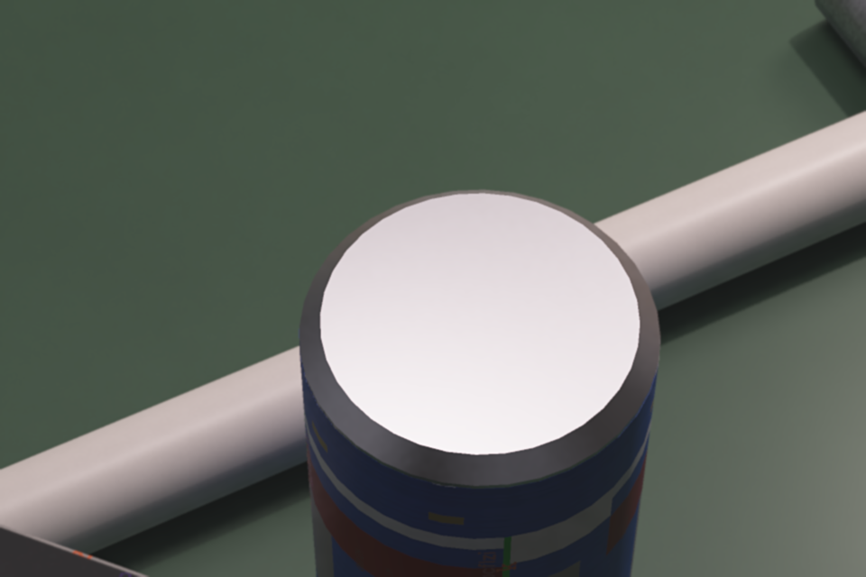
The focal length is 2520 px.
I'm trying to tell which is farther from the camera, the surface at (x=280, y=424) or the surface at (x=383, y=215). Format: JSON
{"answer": "surface at (x=280, y=424)"}

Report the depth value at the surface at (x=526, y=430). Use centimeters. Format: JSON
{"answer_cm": 44.4}

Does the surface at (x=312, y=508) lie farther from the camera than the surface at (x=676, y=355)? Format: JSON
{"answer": false}

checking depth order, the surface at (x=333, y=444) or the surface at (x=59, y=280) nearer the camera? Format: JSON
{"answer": "surface at (x=333, y=444)"}

